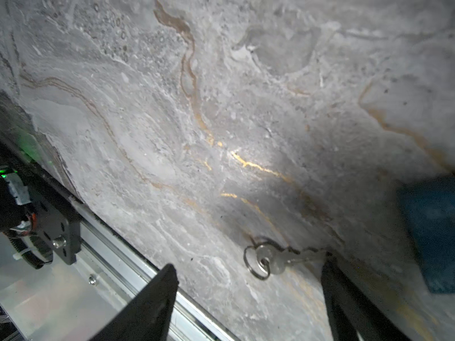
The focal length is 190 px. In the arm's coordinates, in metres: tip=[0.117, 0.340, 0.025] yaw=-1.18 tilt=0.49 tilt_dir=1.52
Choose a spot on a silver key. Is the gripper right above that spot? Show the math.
Silver key: at (279, 258)
Going straight down, the gripper lands at: (261, 251)
Error right in the picture: about 0.011 m
Error up in the picture: about 0.000 m
Picture right, in the arm's axes = (cos(yaw), sin(yaw)) = (cos(-1.18), sin(-1.18)) = (0.381, -0.925)
Picture up, in the arm's axes = (-sin(yaw), cos(yaw)) = (0.925, 0.381)
Move = error right * picture right + error up * picture up = 0.011 * (0.381, -0.925) + 0.000 * (0.925, 0.381) = (0.004, -0.010) m
Target = tip + move = (0.117, 0.340) + (0.004, -0.010) = (0.121, 0.330) m
Length of the move = sqrt(0.004^2 + (-0.010)^2) = 0.011 m
Lined up (within 0.02 m)? 0.011 < 0.02, so yes
